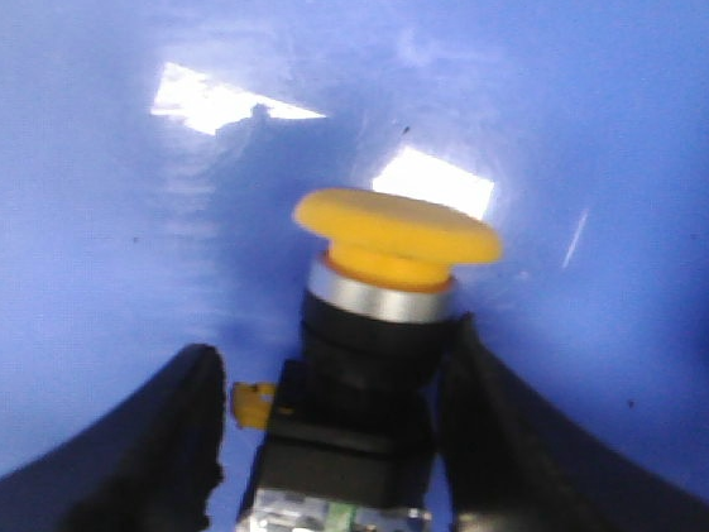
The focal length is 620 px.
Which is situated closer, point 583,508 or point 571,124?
point 583,508

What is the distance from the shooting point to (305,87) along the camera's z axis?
0.420 ft

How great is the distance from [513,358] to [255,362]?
0.188 feet

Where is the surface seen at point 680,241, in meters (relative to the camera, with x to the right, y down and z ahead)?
(0.070, -0.005, 0.137)

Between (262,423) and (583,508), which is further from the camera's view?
(262,423)

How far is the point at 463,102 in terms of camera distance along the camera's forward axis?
0.427 feet

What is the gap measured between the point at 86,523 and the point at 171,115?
86mm

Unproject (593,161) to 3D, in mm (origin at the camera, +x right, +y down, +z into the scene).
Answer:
(51, -22, 133)

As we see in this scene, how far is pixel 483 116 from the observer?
13.1 centimetres

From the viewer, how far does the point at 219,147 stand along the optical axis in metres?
0.13

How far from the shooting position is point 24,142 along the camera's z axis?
5.03 inches

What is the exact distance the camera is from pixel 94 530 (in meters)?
0.07

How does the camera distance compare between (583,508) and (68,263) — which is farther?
(68,263)

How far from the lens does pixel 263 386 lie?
0.13 metres

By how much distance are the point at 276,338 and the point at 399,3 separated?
7.6 cm

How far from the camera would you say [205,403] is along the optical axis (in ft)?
0.36

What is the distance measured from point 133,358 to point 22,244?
34mm

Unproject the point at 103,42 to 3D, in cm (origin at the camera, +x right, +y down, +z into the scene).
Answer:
(-5.2, -4.6, 12.5)

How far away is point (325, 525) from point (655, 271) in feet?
0.29

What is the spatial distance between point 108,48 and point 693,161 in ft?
0.41

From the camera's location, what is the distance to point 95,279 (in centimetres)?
13.4
